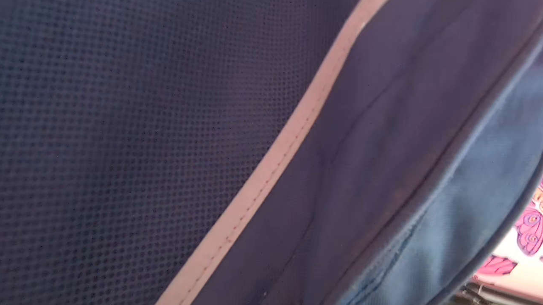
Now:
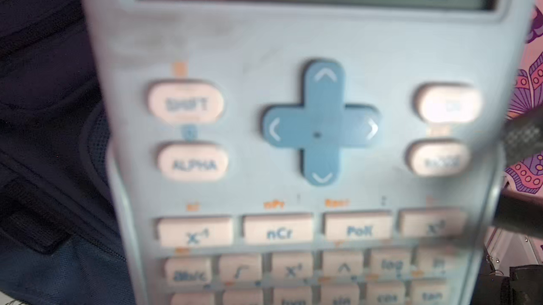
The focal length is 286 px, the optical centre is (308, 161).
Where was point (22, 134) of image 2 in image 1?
out of view
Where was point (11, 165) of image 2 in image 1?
out of view
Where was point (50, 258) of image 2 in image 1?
out of view
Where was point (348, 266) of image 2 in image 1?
out of view
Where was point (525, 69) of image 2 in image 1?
hidden
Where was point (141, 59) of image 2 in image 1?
out of view
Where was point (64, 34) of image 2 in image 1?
out of view
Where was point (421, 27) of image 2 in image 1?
out of view
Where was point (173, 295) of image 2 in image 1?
out of view
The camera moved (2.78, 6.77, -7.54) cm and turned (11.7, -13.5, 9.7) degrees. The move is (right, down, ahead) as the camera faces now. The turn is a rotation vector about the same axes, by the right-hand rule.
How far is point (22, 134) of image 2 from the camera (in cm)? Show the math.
Same point in image 1: out of view, so can't triangulate
Depth by eye ≈ 15.8 cm
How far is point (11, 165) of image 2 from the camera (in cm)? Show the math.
Same point in image 1: out of view, so can't triangulate
Depth by eye ≈ 15.2 cm
